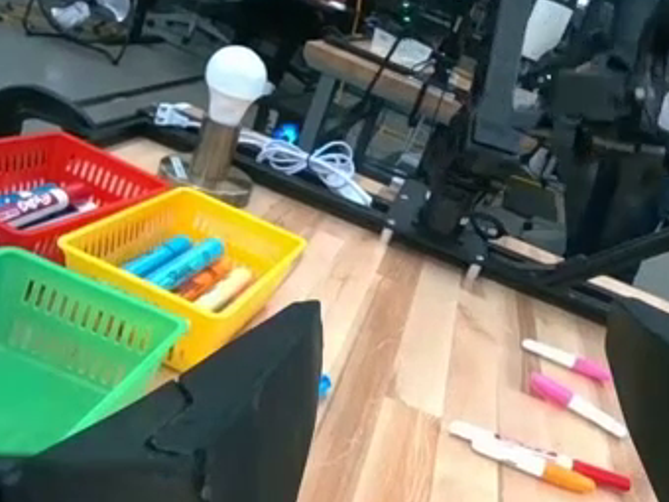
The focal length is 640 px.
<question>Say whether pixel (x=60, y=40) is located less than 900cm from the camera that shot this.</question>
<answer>Yes</answer>
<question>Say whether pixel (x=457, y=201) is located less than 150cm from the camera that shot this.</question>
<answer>Yes</answer>
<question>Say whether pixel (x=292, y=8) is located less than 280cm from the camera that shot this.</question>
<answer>No</answer>
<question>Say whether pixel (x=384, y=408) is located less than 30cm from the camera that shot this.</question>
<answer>No</answer>
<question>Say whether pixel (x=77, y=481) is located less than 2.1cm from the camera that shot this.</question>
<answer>No</answer>
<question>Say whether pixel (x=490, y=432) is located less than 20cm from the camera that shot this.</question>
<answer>No</answer>
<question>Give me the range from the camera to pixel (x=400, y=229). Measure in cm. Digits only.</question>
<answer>71.7</answer>
